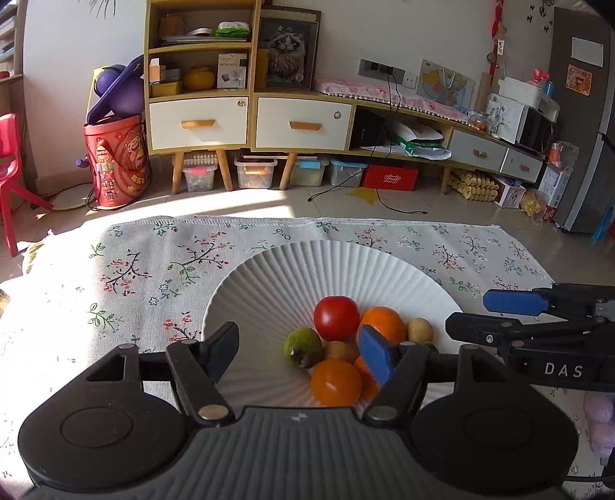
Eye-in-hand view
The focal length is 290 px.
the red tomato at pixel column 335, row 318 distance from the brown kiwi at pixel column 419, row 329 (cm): 6.7
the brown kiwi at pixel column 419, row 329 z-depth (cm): 20.3
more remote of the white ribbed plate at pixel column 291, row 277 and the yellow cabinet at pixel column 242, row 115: yellow cabinet
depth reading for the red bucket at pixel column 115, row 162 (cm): 87.6
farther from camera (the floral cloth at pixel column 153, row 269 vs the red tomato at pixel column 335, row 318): floral cloth
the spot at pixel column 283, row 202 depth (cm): 110.7
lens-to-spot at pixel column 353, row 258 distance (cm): 27.2
